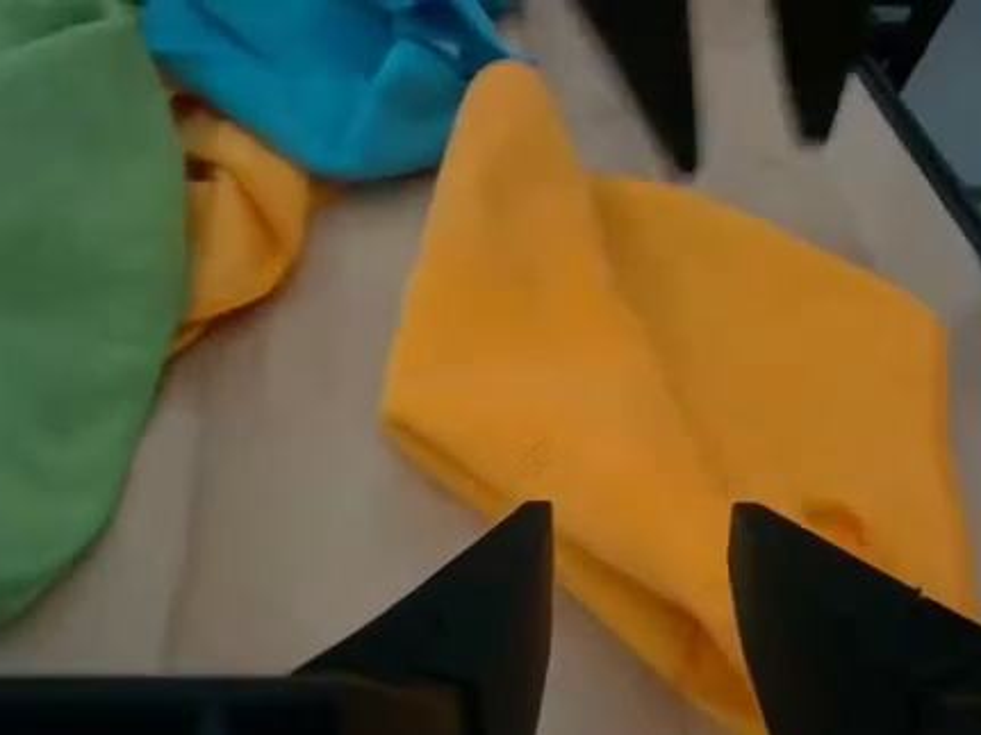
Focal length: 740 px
The orange towel at 251,194: left or right of the hand? Tell me briefly.
=> Left, judging by the image.
How far apart sideways are the gripper tips and the green towel at 19,158, and in what direction? I need it in cm. Tell me briefly.
=> It comes to 18.6 cm left.
Moving forward 30 cm along where it's aimed, does the hand stay short of the green towel at 19,158?
=> Nope
Suppose you drive the end effector forward by 24 cm. Would you still come up short of the orange towel at 251,194?
=> Nope
